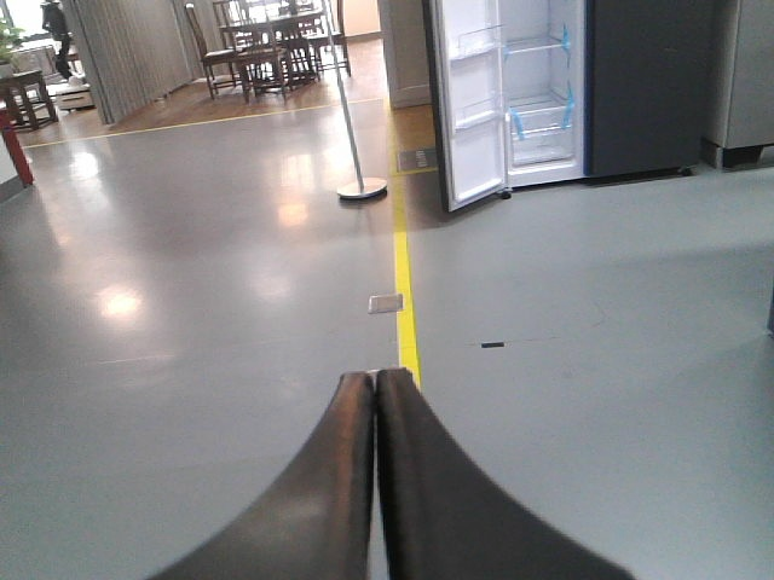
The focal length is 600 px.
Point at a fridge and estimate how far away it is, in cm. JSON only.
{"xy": [552, 91], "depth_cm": 300.3}
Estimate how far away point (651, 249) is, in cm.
208.2
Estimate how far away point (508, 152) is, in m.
2.690
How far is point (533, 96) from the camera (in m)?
3.060
